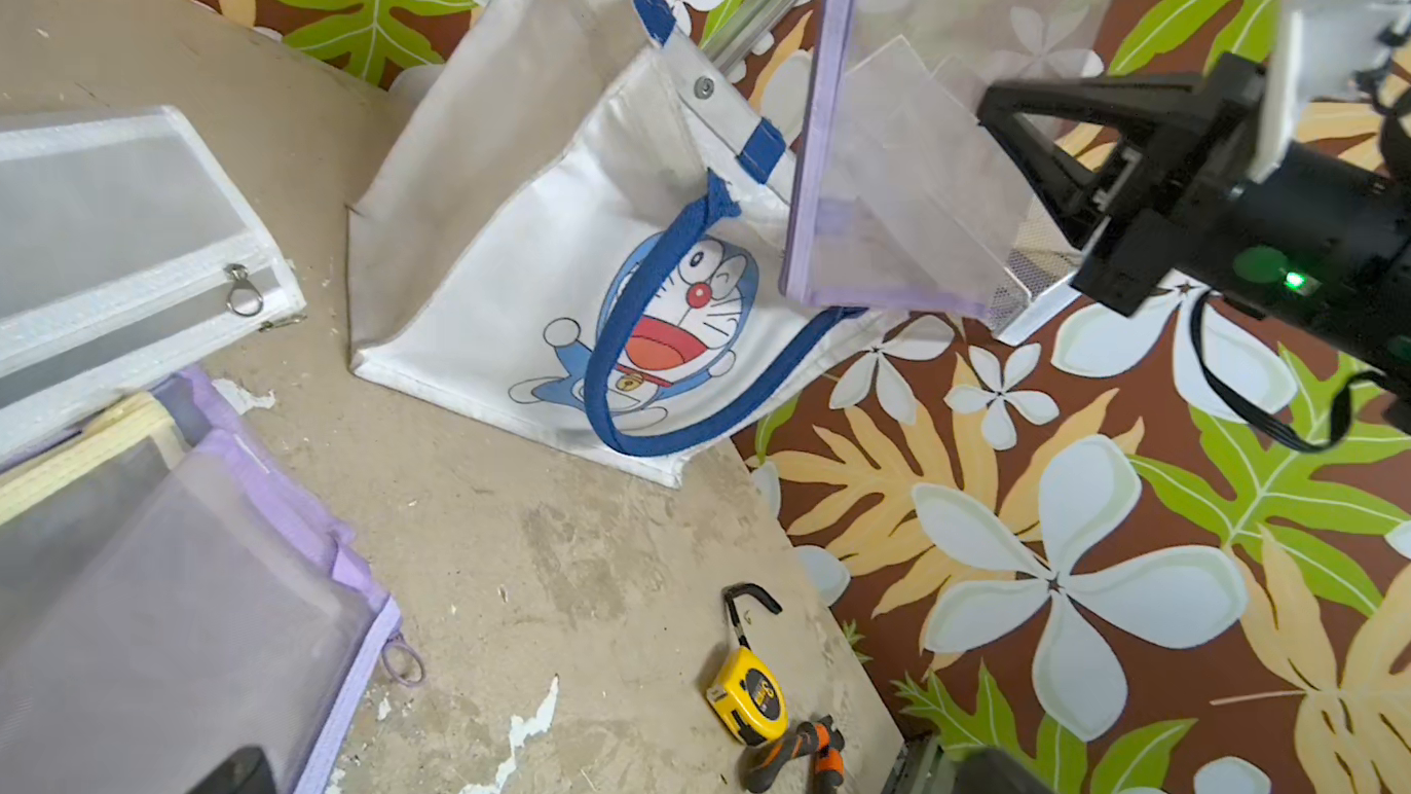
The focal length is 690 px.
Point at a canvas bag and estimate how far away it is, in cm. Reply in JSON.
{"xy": [565, 152], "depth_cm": 34.1}
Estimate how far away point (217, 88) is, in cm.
46.0
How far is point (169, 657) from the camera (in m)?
0.253
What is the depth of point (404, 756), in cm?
29.8
